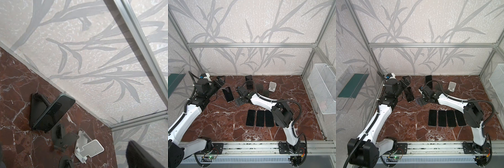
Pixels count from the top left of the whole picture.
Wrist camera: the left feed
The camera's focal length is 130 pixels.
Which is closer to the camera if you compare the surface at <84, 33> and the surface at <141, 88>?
the surface at <84, 33>

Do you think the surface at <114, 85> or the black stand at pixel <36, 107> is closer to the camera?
Looks like the black stand at pixel <36, 107>.

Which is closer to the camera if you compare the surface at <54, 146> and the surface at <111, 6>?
That would be the surface at <111, 6>.

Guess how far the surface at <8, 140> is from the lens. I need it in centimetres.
About 34.7 centimeters from the camera.

